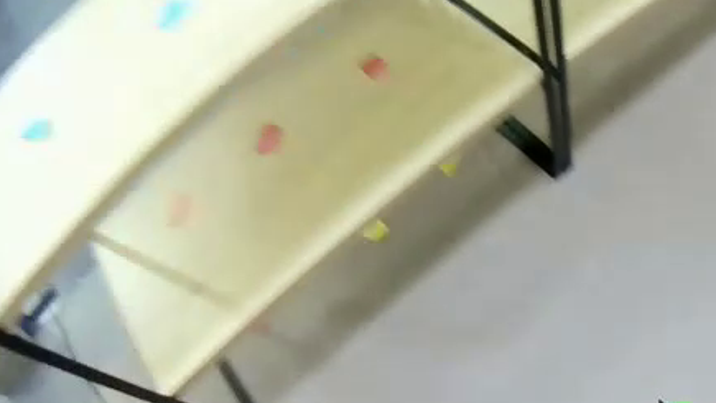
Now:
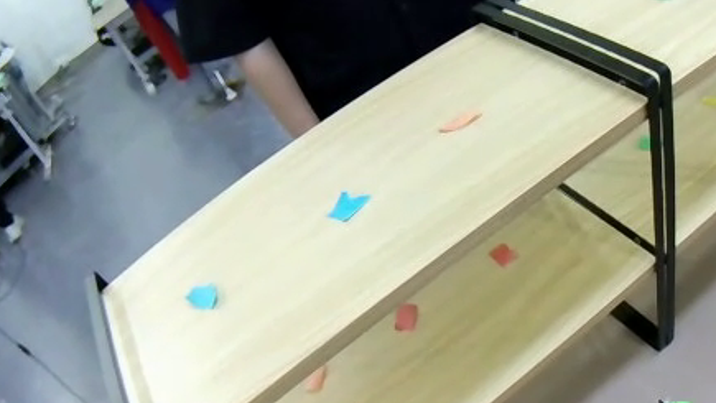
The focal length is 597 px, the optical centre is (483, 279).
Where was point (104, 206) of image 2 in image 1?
hidden
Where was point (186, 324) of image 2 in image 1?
[19, 163]
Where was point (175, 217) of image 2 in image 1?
hidden
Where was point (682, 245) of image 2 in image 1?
[578, 60]
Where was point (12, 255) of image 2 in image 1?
out of view
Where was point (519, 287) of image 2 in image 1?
[390, 101]
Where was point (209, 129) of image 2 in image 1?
out of view
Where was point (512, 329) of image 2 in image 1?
[379, 147]
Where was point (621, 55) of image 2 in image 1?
out of view
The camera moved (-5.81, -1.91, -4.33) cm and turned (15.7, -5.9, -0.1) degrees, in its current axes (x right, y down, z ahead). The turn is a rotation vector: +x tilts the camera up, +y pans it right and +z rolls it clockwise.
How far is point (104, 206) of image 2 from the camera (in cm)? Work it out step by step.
Match in image 1: hidden, so can't triangulate
Estimated depth ≈ 283.4 cm
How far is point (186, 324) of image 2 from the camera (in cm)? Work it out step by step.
Match in image 1: (19, 163)
Lens distortion: too large to triangulate
Estimated depth ≈ 36.6 cm
